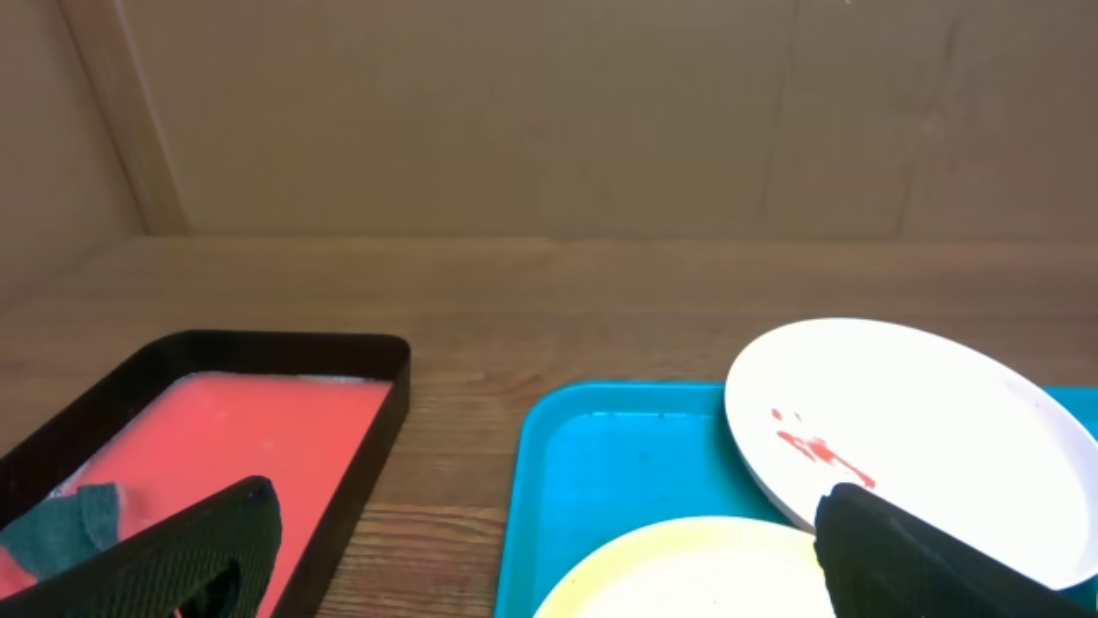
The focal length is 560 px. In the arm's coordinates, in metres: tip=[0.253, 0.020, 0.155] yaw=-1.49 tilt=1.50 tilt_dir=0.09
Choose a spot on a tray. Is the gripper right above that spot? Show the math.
Tray: pixel (630, 464)
Where the gripper would land: below the image
Error right in the image ≈ 0.043 m
Error up in the image ≈ 0.167 m
Image right, in the arm's axes = (cos(yaw), sin(yaw)) = (cos(-1.49), sin(-1.49)) = (0.081, -0.997)
Image up, in the arm's axes = (-sin(yaw), cos(yaw)) = (0.997, 0.081)
Move = error right * image right + error up * image up = 0.043 * (0.081, -0.997) + 0.167 * (0.997, 0.081) = (0.170, -0.029) m
Target = tip + move = (0.253, 0.020) + (0.170, -0.029) = (0.423, -0.009) m
Distance to move = sqrt(0.170^2 + (-0.029)^2) = 0.172 m
Lined up (within 0.02 m)? 0.172 >= 0.02, so no
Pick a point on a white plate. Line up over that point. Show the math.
White plate: pixel (867, 404)
Where the gripper would land: below the image
Error right in the image ≈ 0.193 m
Error up in the image ≈ 0.203 m
Image right, in the arm's axes = (cos(yaw), sin(yaw)) = (cos(-1.49), sin(-1.49)) = (0.081, -0.997)
Image up, in the arm's axes = (-sin(yaw), cos(yaw)) = (0.997, 0.081)
Move = error right * image right + error up * image up = 0.193 * (0.081, -0.997) + 0.203 * (0.997, 0.081) = (0.218, -0.176) m
Target = tip + move = (0.253, 0.020) + (0.218, -0.176) = (0.471, -0.156) m
Distance to move = sqrt(0.218^2 + (-0.176)^2) = 0.280 m
Lined up already (within 0.02 m)? 0.280 >= 0.02, so no
